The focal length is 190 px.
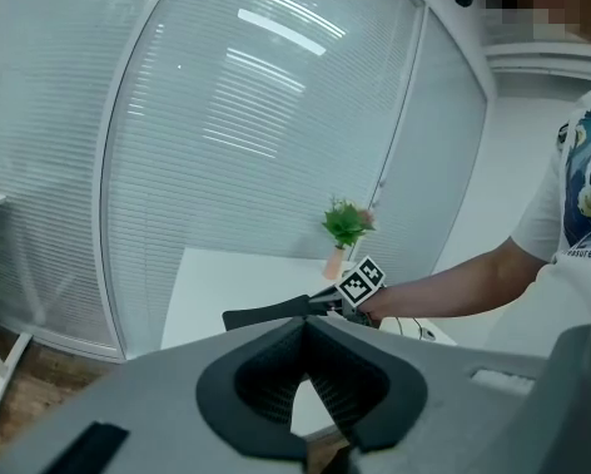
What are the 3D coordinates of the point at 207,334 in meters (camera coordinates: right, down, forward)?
(-0.185, 0.205, 0.361)

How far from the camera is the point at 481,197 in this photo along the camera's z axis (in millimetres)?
1166

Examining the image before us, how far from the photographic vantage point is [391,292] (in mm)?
371

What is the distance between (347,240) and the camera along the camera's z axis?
61.0 cm

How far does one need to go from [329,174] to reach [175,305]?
696 millimetres

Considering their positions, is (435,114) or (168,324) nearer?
(168,324)

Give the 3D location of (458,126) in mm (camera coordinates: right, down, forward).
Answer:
(1170, -776, 939)

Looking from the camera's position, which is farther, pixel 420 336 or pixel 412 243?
pixel 412 243

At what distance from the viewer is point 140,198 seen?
0.54 metres

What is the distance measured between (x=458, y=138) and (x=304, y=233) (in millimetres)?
1349

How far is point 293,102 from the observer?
23.15 inches

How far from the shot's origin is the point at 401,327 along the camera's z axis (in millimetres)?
541

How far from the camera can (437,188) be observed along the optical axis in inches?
42.06

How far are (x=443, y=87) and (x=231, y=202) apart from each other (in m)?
1.43

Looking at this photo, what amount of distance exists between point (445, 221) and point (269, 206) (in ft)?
4.61

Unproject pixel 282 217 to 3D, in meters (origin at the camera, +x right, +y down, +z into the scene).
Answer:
(-0.053, -0.078, 0.755)

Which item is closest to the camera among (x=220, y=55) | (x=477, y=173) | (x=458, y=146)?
(x=220, y=55)

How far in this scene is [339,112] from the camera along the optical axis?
25.89 inches

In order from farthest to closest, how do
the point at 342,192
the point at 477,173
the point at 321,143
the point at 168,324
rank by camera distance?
the point at 477,173, the point at 342,192, the point at 321,143, the point at 168,324

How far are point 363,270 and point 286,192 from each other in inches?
18.24

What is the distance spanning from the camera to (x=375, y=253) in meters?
1.05

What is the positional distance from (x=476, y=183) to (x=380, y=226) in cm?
118.5

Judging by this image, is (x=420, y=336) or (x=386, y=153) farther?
(x=386, y=153)
